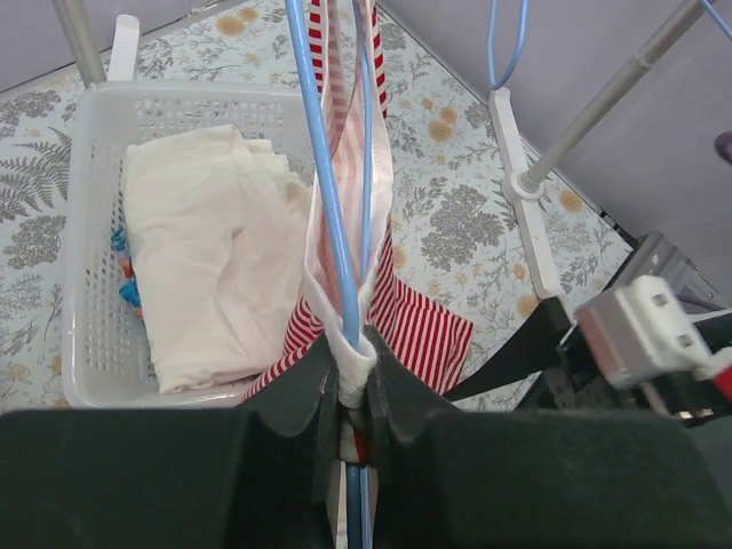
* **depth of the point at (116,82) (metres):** 0.47
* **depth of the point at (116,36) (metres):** 0.59
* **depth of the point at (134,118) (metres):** 0.50
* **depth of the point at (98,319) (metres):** 0.41
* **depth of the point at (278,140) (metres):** 0.56
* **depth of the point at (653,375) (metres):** 0.19
